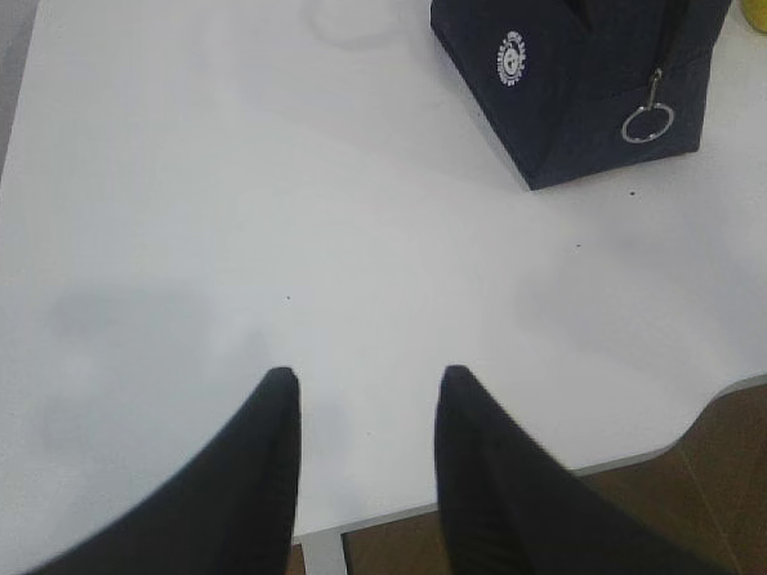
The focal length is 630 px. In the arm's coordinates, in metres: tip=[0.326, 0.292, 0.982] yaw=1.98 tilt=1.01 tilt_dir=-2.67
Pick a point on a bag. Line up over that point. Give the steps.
Bag: pixel (572, 72)
Going straight down, the gripper lands: below the picture
Error right in the picture ≈ 0.111 m
Error up in the picture ≈ 0.264 m
Picture right, in the arm's axes = (cos(yaw), sin(yaw)) = (cos(1.98), sin(1.98)) = (-0.398, 0.917)
Picture up, in the arm's axes = (-sin(yaw), cos(yaw)) = (-0.917, -0.398)
Move = error right × picture right + error up × picture up = 0.111 × (-0.398, 0.917) + 0.264 × (-0.917, -0.398) = (-0.286, -0.003) m
New position = tip + move = (0.326, 0.292) + (-0.286, -0.003) = (0.040, 0.289) m
Distance to move = √((-0.286)² + (-0.003)²) = 0.286 m
Lined up already (within 0.02 m)? 0.286 ≥ 0.02, so no
